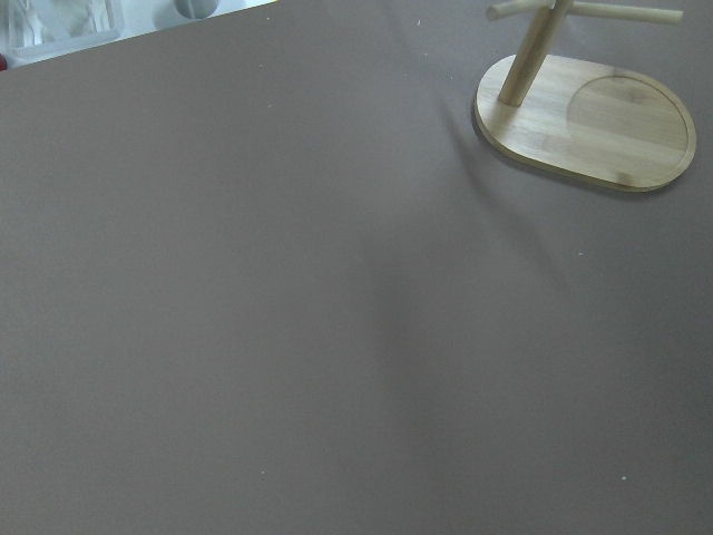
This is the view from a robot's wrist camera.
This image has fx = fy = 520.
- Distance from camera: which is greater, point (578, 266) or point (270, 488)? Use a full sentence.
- Between point (270, 488) and point (578, 266), the one that lies farther from the camera is point (578, 266).
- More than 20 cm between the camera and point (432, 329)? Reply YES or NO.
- YES
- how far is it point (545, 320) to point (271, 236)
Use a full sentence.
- distance from point (545, 320) to point (271, 236) is roughly 25 cm
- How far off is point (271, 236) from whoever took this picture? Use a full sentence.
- The z-distance from the camera to point (271, 236) is 47 cm.
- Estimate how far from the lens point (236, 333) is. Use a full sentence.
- Point (236, 333) sits 44 cm from the camera.
